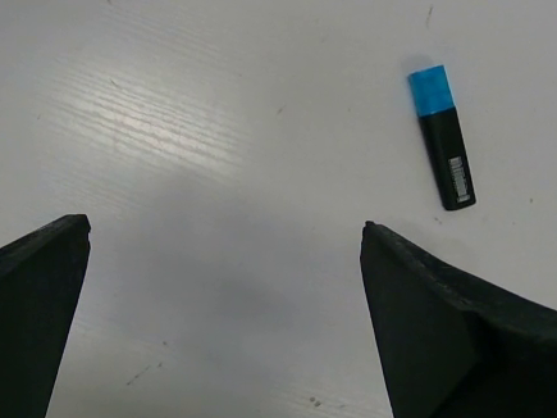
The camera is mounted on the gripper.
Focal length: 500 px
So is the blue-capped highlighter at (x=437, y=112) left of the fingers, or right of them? Right.
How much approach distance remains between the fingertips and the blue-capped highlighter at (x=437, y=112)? 18.1 cm.
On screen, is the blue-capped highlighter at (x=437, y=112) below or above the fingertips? Above.
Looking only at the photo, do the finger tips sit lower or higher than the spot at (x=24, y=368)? Higher.
